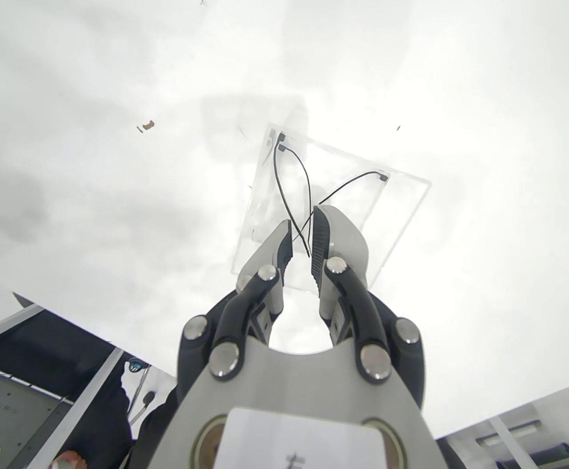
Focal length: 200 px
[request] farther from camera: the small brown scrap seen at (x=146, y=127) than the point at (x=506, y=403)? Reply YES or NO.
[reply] NO
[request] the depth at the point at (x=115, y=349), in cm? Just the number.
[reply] 54.3
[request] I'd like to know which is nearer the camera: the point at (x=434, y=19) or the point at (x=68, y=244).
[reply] point at (x=434, y=19)
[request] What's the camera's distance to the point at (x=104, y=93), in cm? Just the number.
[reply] 12.4
